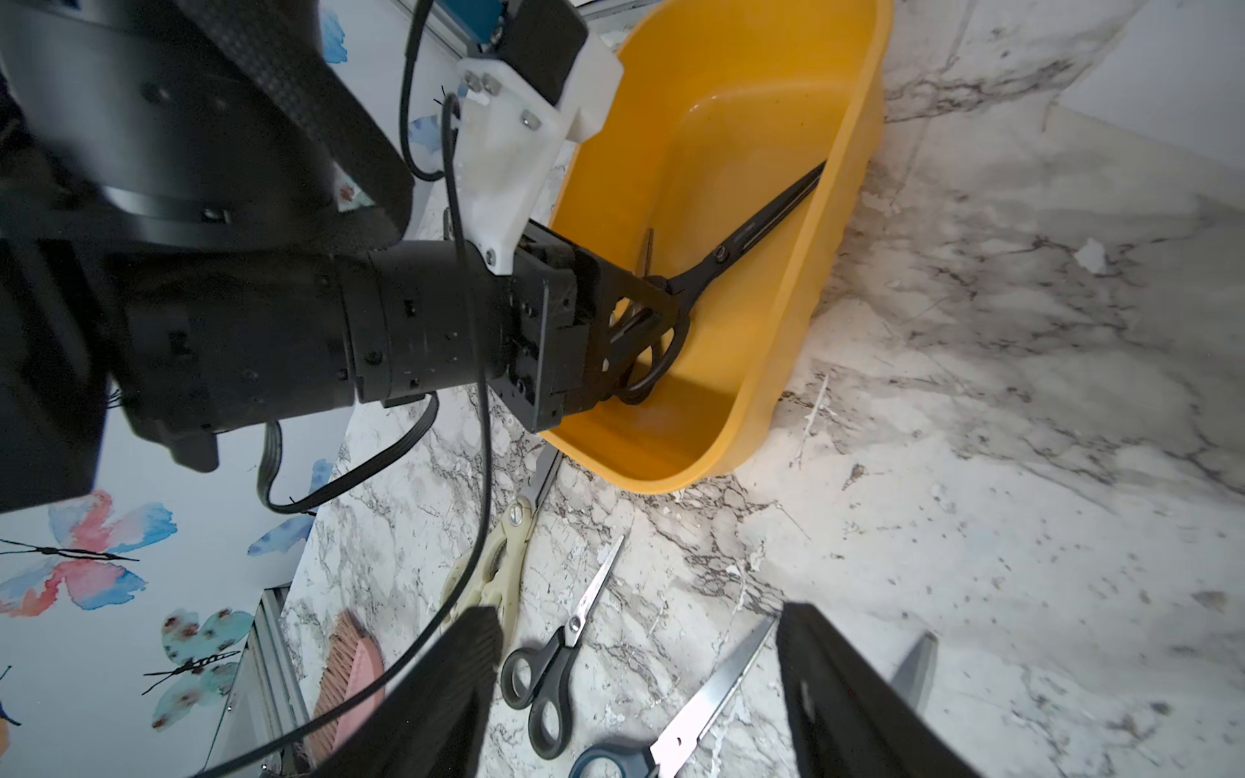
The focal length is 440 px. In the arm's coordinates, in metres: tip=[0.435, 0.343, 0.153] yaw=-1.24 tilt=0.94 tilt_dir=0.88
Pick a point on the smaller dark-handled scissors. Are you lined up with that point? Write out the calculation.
Smaller dark-handled scissors: at (546, 662)
Spot straight below the gripper: (802, 581)
Error right in the image ≈ -0.161 m
Error up in the image ≈ -0.055 m
Image right, in the arm's axes = (cos(yaw), sin(yaw)) = (cos(-1.24), sin(-1.24)) = (0.325, -0.946)
Image up, in the arm's axes = (-sin(yaw), cos(yaw)) = (0.946, 0.325)
Move = error right × image right + error up × image up = -0.161 × (0.325, -0.946) + (-0.055) × (0.946, 0.325) = (-0.104, 0.134) m
New position = tip + move = (0.435, 0.343) + (-0.104, 0.134) = (0.331, 0.477) m
Distance to move = √((-0.104)² + 0.134²) = 0.170 m
Lined up (within 0.02 m)? 0.170 ≥ 0.02, so no
